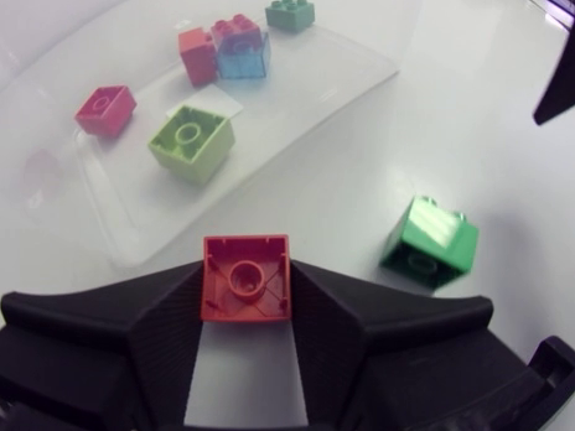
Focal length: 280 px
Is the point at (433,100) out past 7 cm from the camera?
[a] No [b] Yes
b
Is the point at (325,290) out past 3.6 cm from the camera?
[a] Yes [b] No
a
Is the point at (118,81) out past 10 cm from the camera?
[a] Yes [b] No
a
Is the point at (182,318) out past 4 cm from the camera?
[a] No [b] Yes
b
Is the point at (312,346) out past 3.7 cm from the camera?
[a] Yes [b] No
a
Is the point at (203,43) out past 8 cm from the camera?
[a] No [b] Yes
b
